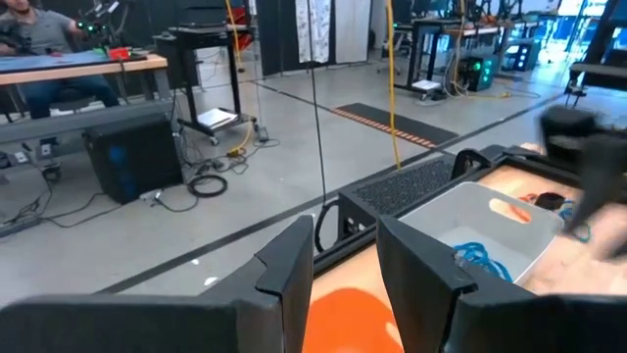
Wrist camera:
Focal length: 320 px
(1) Which of the two, the pale blue-grey basket at pixel <470, 230> or point <270, 135>, is further from the camera? Reply in plain English.
Solution: Point <270, 135> is deeper.
(2) Estimate depth: point <468, 84>. Reply in plain English.
Solution: Maybe 15.0 feet.
(3) Is point <259, 226> nearer to the camera than point <219, 40>, or the other way round? Reply in plain English.
Solution: I'd say point <259, 226>.
(4) How much distance separates the camera from point <542, 178>? Reply in plain English.
Solution: Looks like 2.2 feet.
(5) Would you say point <27, 150> sits under 4 feet away from the camera?
Solution: No
